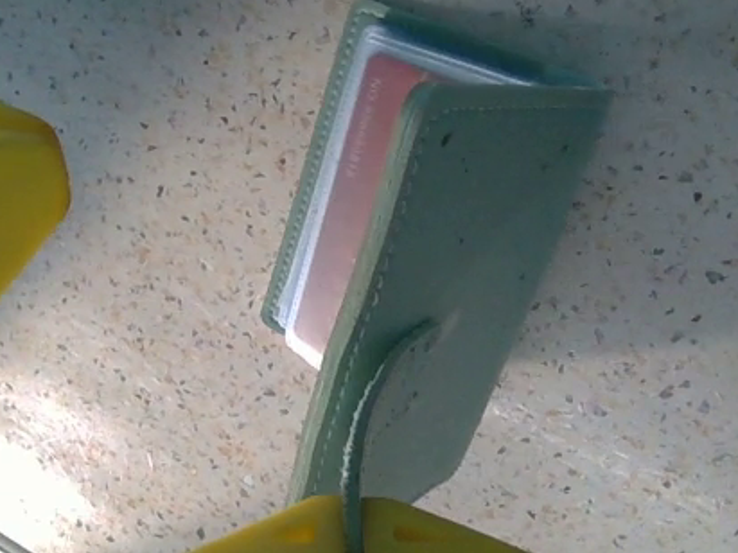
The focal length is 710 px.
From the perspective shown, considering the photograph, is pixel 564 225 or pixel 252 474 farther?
pixel 252 474

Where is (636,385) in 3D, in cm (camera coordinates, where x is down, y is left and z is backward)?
(3.0, -7.3, -19.5)

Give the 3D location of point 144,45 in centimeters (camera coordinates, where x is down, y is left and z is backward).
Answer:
(-7.4, 7.2, -22.1)

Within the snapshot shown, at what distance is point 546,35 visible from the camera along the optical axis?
0.588 feet

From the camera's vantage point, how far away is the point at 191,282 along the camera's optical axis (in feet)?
0.784

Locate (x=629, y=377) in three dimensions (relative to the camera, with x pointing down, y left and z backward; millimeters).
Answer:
(28, -71, -195)

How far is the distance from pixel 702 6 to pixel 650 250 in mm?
60

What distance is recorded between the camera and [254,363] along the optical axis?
23.8 centimetres

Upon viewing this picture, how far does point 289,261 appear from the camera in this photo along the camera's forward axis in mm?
208

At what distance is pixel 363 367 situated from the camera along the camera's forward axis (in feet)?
0.397

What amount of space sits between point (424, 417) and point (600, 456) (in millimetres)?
71

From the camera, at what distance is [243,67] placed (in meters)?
0.211

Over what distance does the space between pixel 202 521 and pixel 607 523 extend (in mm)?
147

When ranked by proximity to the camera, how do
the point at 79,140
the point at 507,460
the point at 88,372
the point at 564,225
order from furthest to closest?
the point at 88,372 → the point at 79,140 → the point at 507,460 → the point at 564,225

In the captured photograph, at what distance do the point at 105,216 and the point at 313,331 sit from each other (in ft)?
0.308

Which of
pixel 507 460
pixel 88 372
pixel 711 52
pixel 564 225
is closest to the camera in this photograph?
pixel 711 52

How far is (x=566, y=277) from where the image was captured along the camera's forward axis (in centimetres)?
19.4

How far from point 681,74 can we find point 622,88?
1.4cm

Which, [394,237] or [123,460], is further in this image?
[123,460]

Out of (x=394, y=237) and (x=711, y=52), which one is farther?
(x=711, y=52)

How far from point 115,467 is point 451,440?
15.3 centimetres

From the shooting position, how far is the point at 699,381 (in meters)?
0.189

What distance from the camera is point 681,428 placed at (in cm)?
19.4
